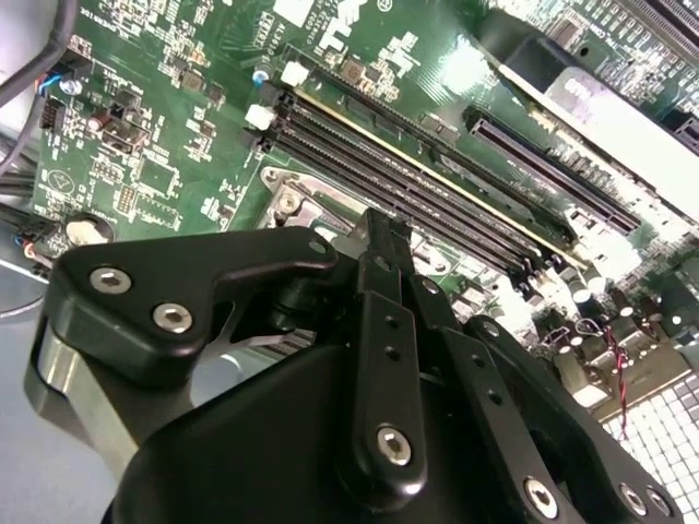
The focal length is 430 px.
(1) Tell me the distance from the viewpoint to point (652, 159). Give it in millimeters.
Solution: about 107 millimeters
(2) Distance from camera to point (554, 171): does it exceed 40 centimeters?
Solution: no
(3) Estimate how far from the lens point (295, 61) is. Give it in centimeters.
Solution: about 15.4 centimeters
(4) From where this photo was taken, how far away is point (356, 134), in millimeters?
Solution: about 174 millimeters
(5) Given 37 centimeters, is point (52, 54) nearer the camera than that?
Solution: yes
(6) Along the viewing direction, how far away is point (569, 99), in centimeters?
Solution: about 10.0 centimeters
